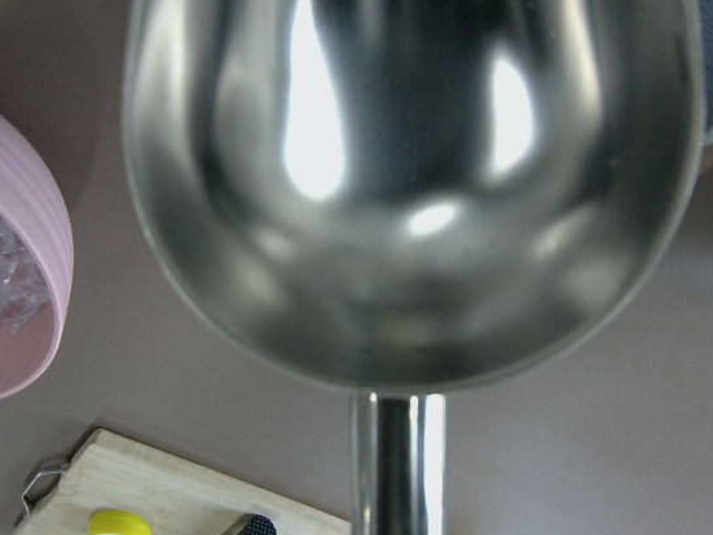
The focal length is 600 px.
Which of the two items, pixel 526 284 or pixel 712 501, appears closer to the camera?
pixel 526 284

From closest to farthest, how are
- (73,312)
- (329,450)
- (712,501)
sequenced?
(73,312)
(329,450)
(712,501)

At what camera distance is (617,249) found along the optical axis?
7.14 inches

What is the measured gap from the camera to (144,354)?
450 millimetres

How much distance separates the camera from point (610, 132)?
0.554 ft

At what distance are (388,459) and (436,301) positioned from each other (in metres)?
0.047

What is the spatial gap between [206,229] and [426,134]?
60 millimetres

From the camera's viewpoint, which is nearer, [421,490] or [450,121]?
[421,490]

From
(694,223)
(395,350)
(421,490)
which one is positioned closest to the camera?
(421,490)

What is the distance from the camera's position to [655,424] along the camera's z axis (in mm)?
505

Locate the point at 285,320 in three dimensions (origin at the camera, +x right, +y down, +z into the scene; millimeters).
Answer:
(-16, 12, 136)

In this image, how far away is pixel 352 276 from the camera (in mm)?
145

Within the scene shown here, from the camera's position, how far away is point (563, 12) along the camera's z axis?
0.162 meters

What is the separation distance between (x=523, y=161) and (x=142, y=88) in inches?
4.14

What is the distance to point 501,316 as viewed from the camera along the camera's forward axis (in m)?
0.146

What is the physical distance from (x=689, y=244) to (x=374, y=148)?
12.18 inches

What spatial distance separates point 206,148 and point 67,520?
0.565 metres

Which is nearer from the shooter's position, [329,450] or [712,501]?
[329,450]

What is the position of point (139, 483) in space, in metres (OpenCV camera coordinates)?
(-0.196, 0.194, 0.537)

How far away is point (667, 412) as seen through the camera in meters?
0.496

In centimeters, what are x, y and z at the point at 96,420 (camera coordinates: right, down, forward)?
(-22.1, 13.0, 50.4)

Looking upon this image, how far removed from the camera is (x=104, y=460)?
514mm

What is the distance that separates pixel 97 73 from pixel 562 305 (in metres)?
0.266
